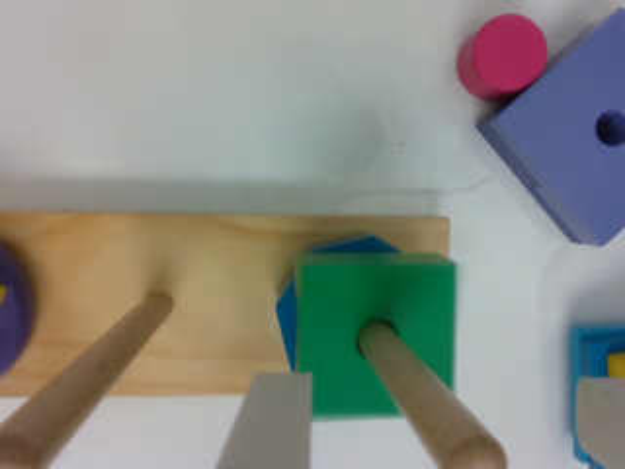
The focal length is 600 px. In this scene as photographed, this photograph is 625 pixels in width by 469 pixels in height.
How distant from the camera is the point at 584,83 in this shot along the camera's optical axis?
0.274 meters

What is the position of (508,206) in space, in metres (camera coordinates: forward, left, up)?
(0.303, -0.098, 0.014)

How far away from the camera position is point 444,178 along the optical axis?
30.0 cm

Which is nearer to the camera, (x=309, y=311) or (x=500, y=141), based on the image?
(x=309, y=311)

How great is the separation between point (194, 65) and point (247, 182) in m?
0.061

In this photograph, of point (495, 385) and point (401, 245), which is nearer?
point (401, 245)

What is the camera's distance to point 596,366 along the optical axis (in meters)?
0.290

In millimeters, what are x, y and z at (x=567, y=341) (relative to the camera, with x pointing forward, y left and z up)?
(309, -130, -55)

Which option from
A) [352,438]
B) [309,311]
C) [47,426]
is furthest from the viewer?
[352,438]

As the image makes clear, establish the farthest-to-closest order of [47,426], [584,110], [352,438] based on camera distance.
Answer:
[352,438], [584,110], [47,426]

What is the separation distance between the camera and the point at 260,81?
292mm

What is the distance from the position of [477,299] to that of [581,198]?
0.070 m

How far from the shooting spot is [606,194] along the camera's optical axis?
0.909 ft

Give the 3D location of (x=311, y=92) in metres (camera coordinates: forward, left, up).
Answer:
(0.293, 0.001, 0.069)

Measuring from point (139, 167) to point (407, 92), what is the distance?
13.6 cm

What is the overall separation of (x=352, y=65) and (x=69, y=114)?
0.138 meters

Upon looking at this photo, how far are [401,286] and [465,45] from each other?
13.1 cm

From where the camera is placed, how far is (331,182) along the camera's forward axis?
297 millimetres

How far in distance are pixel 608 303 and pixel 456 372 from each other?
0.086 metres

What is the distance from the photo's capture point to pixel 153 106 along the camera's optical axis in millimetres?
289

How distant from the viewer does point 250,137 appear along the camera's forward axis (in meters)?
0.293

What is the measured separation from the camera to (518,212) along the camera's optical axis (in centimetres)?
30.4

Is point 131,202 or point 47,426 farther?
point 131,202
